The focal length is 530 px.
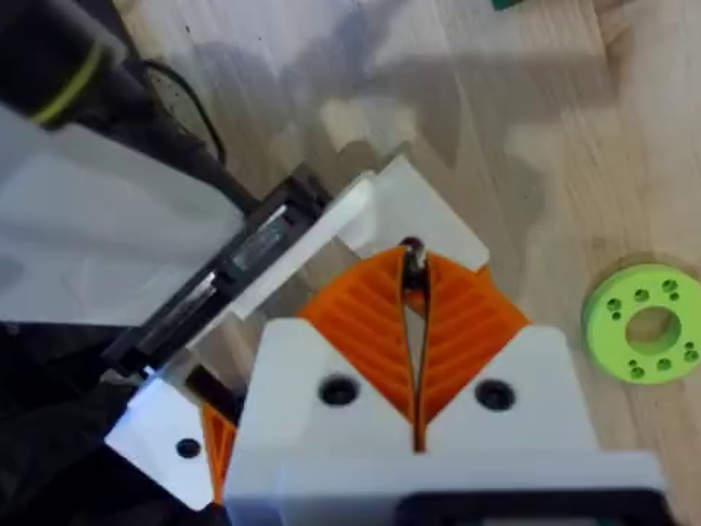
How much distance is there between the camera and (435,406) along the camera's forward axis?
14.3 cm

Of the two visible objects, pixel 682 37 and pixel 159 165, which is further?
pixel 682 37

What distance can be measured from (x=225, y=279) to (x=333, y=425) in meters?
0.087

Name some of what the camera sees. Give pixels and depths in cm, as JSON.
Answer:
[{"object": "small dark screw", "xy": [411, 260], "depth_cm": 18.4}]

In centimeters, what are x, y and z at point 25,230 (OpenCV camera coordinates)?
(-7.6, -0.8, 13.4)

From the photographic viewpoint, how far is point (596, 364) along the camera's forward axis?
389 millimetres

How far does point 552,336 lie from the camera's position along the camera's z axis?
0.155 metres

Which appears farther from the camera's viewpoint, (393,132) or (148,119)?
(393,132)

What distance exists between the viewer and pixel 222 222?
0.632 ft

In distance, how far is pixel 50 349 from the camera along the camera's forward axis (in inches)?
59.10

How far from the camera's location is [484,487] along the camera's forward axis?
103 mm

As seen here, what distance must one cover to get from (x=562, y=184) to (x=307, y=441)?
287 millimetres

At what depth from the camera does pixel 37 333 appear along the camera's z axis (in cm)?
149.0

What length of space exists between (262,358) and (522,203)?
262 mm

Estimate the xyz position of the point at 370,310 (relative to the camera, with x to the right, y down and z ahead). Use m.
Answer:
(0.006, 0.015, 0.170)

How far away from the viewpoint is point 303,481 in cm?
11.6

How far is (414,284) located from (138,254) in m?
0.088

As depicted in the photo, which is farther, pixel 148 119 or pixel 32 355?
pixel 32 355
